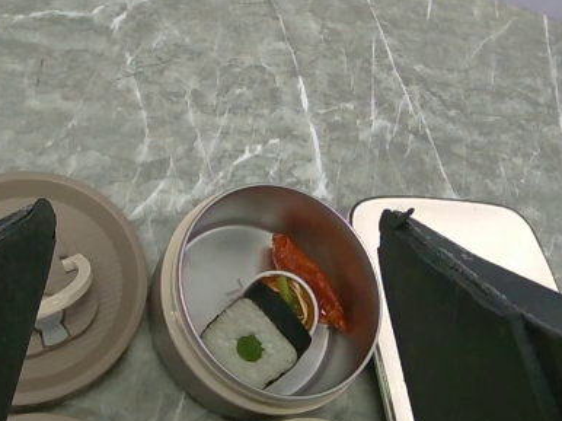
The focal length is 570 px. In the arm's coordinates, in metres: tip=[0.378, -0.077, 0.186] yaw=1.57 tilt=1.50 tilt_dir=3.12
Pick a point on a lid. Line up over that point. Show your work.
Lid: pixel (90, 309)
Spot straight below the gripper: (107, 363)
Gap right in the image ≈ -0.012 m
Gap up in the image ≈ 0.024 m
Image right, in the arm's axes = (cos(yaw), sin(yaw)) = (cos(1.57), sin(1.57)) = (0.001, 1.000)
Image up, in the arm's axes = (-sin(yaw), cos(yaw)) = (-1.000, 0.001)
Move = gap right × image right + gap up × image up = -0.012 × (0.001, 1.000) + 0.024 × (-1.000, 0.001) = (-0.024, -0.012) m
New position = tip + move = (0.378, -0.077) + (-0.024, -0.012) = (0.354, -0.089) m
Length of the move = √((-0.024)² + (-0.012)²) = 0.027 m
Lined up before the move (within 0.02 m)? 0.027 ≥ 0.02, so no
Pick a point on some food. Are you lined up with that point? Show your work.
Food: pixel (256, 338)
Spot straight below the gripper: (107, 363)
Gap right in the image ≈ 0.065 m
Gap up in the image ≈ 0.012 m
Image right, in the arm's axes = (cos(yaw), sin(yaw)) = (cos(1.57), sin(1.57)) = (0.001, 1.000)
Image up, in the arm's axes = (-sin(yaw), cos(yaw)) = (-1.000, 0.001)
Move = gap right × image right + gap up × image up = 0.065 × (0.001, 1.000) + 0.012 × (-1.000, 0.001) = (-0.012, 0.065) m
New position = tip + move = (0.378, -0.077) + (-0.012, 0.065) = (0.366, -0.012) m
Length of the move = √((-0.012)² + 0.065²) = 0.066 m
Lined up (within 0.02 m)? 0.066 ≥ 0.02, so no
